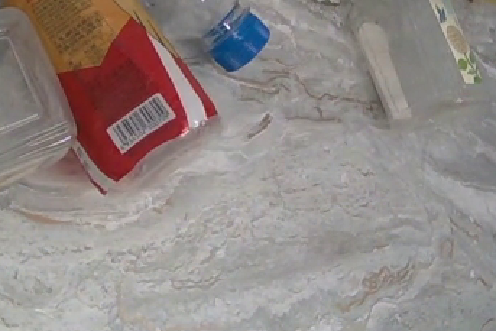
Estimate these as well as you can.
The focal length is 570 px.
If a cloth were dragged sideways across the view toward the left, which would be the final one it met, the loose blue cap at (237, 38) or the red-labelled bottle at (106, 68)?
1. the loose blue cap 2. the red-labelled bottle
2. the red-labelled bottle
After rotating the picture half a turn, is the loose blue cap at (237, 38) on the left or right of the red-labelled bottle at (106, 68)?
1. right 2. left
2. left
